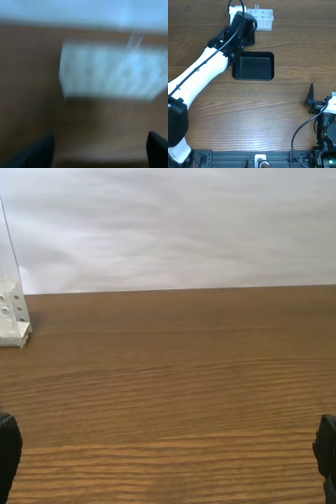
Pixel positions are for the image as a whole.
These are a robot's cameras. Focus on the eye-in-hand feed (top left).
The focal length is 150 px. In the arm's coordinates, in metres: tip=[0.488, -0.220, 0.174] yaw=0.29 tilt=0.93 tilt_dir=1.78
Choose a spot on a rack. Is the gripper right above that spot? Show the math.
Rack: at (116, 70)
Spot straight below the gripper: (87, 151)
Error right in the picture ~ 0.031 m
Error up in the picture ~ 0.110 m
Picture right, in the arm's axes = (cos(yaw), sin(yaw)) = (cos(0.29), sin(0.29)) = (0.958, 0.286)
Picture up, in the arm's axes = (-sin(yaw), cos(yaw)) = (-0.286, 0.958)
Move = error right * picture right + error up * picture up = 0.031 * (0.958, 0.286) + 0.110 * (-0.286, 0.958) = (-0.002, 0.114) m
Target = tip + move = (0.488, -0.220) + (-0.002, 0.114) = (0.486, -0.106) m
Length of the move = sqrt((-0.002)**2 + 0.114**2) = 0.114 m
Lined up (within 0.02 m)? 0.114 >= 0.02, so no
